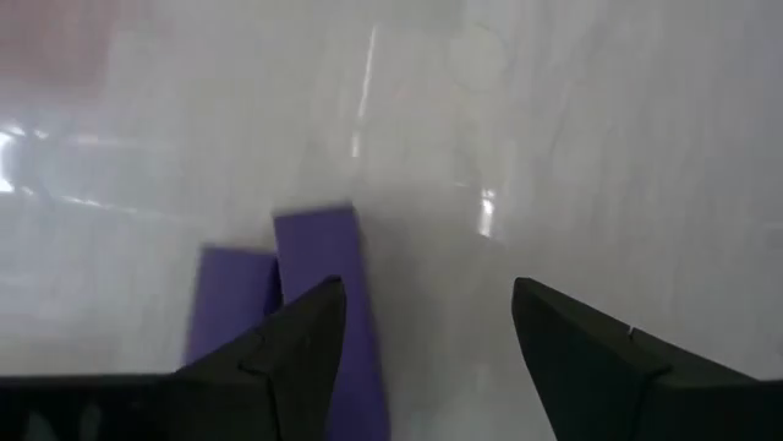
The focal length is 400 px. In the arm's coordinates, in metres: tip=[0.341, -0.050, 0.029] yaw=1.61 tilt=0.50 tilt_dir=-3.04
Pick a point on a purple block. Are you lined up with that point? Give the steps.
Purple block: at (319, 246)
Spot straight below the gripper: (428, 291)
Error right in the image ~ -0.035 m
Error up in the image ~ 0.013 m
Image right, in the arm's axes = (cos(yaw), sin(yaw)) = (cos(1.61), sin(1.61)) = (-0.039, 0.999)
Image up, in the arm's axes = (-sin(yaw), cos(yaw)) = (-0.999, -0.039)
Move = error right * image right + error up * image up = -0.035 * (-0.039, 0.999) + 0.013 * (-0.999, -0.039) = (-0.012, -0.035) m
Target = tip + move = (0.341, -0.050) + (-0.012, -0.035) = (0.329, -0.085) m
Length of the move = sqrt((-0.012)**2 + (-0.035)**2) = 0.037 m
Lined up (within 0.02 m)? 0.037 >= 0.02, so no
